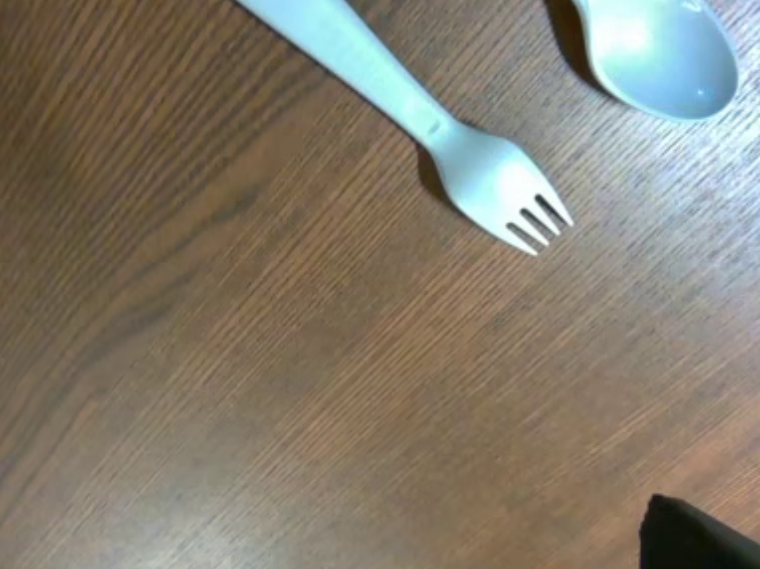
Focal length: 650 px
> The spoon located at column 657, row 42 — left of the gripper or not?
No
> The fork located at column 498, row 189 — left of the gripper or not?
No
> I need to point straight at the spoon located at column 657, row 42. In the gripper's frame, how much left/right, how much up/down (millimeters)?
104 mm right, 62 mm up
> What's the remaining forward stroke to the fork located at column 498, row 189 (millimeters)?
128 mm
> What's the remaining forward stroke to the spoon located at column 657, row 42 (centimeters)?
12.9 cm
